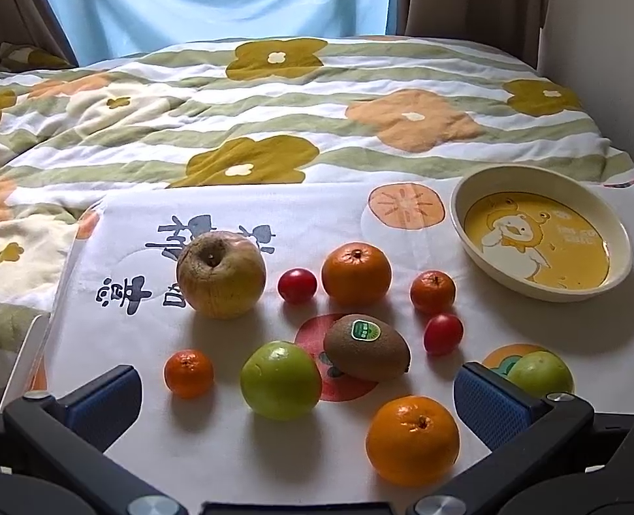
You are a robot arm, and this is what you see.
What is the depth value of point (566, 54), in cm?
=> 132.0
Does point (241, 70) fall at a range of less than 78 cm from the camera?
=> No.
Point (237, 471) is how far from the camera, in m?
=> 0.308
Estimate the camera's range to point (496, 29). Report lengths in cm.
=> 150.0
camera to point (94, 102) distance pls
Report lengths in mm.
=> 1097
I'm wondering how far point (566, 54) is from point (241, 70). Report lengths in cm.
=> 102.2
